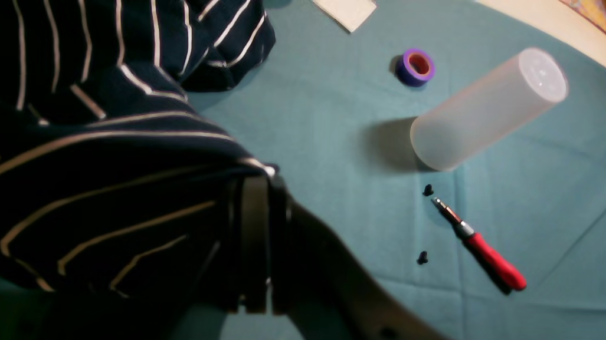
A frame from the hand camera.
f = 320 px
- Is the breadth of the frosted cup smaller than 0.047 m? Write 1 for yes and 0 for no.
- 0
